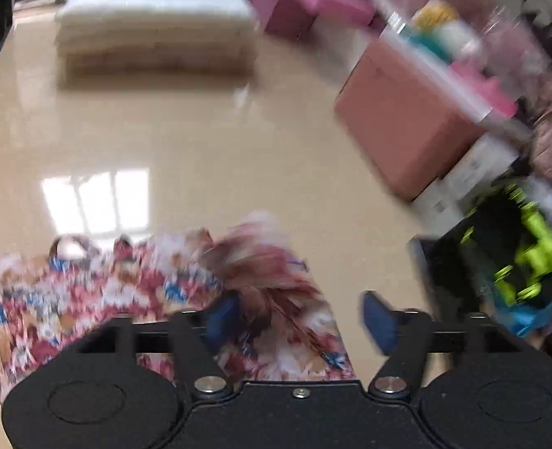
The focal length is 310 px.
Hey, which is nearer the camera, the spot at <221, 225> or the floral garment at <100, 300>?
The floral garment at <100, 300>.

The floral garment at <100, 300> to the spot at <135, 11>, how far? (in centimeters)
~29.8 centimeters.

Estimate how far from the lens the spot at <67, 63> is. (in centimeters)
~26.5 centimeters.

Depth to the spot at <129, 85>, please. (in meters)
~0.294 meters.

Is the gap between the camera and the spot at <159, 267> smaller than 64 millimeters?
No.

